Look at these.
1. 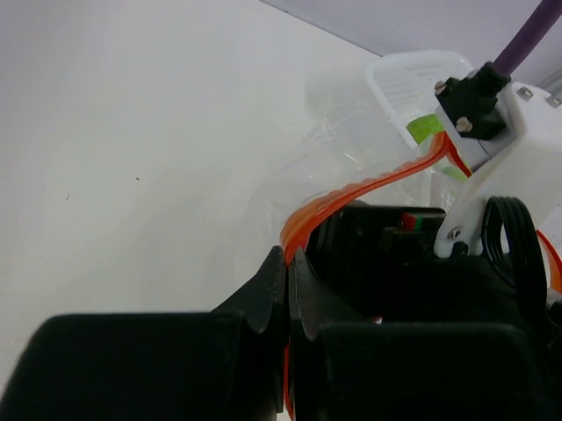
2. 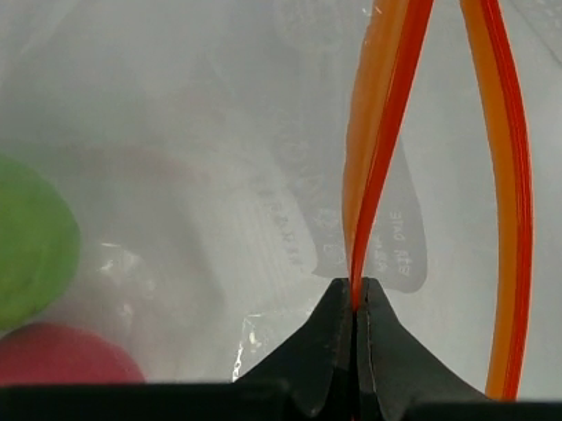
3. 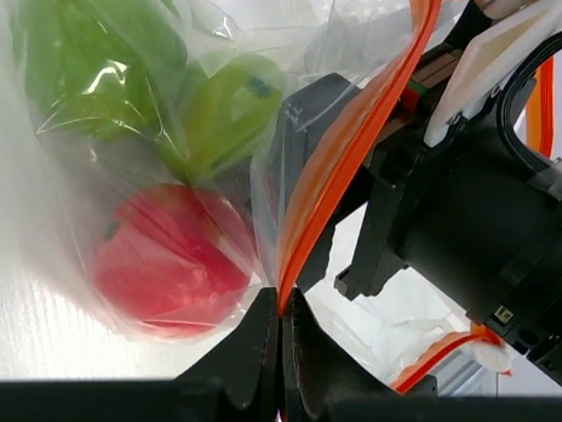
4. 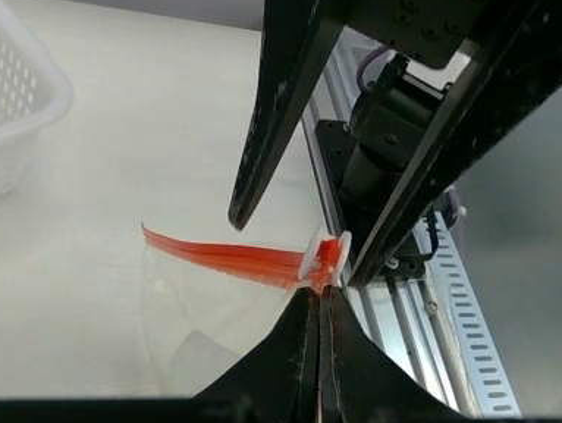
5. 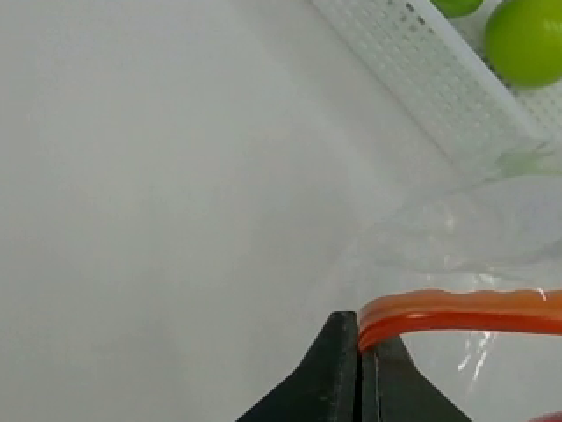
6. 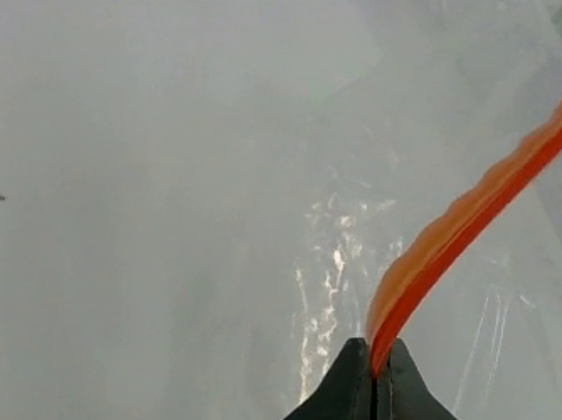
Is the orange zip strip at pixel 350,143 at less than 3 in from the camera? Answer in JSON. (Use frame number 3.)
{"result": false}
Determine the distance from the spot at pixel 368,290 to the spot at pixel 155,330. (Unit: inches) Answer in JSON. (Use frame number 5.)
{"result_in": 5.2}
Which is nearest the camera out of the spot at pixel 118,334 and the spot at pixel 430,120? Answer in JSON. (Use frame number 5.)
{"result": "spot at pixel 118,334"}
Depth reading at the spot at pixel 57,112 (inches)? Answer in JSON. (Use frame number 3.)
{"result_in": 9.3}
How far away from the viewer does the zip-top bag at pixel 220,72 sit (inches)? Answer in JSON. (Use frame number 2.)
{"result_in": 12.1}
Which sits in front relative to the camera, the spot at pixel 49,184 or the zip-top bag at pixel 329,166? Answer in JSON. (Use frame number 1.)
{"result": "spot at pixel 49,184"}
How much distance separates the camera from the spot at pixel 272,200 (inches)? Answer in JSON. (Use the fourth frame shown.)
{"result_in": 21.3}
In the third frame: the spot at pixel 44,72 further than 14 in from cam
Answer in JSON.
{"result": false}
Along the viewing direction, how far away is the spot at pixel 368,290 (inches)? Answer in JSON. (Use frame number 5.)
{"result_in": 16.7}
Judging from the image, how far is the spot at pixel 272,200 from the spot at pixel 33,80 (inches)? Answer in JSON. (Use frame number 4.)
{"result_in": 8.8}
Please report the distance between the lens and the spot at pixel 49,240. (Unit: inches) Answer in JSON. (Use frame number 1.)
{"result_in": 11.9}
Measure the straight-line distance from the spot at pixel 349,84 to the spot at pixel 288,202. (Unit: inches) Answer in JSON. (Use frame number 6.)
{"result_in": 3.8}
